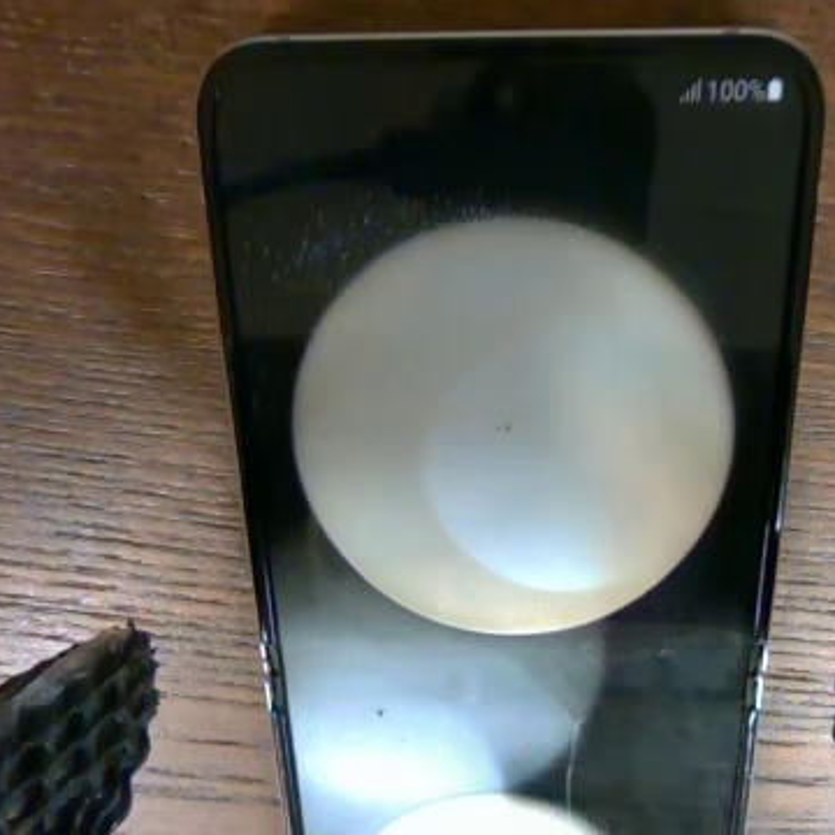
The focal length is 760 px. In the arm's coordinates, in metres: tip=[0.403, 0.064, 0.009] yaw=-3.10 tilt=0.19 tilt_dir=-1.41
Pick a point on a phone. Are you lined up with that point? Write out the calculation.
Phone: at (513, 441)
Where the gripper would land: (508, 644)
Offset right in the image ≈ 0.000 m
Offset up in the image ≈ 0.029 m
Image right, in the arm's axes = (cos(yaw), sin(yaw)) = (cos(-3.10), sin(-3.10)) = (-0.999, -0.042)
Image up, in the arm's axes = (-sin(yaw), cos(yaw)) = (0.042, -0.999)
Move = offset right × image right + offset up × image up = 0.000 × (-0.999, -0.042) + 0.029 × (0.042, -0.999) = (0.001, -0.029) m
New position = tip + move = (0.403, 0.064) + (0.001, -0.029) = (0.404, 0.035) m
Length of the move = √(0.001² + (-0.029)²) = 0.029 m
Lined up (within 0.02 m)? 0.029 ≥ 0.02, so no
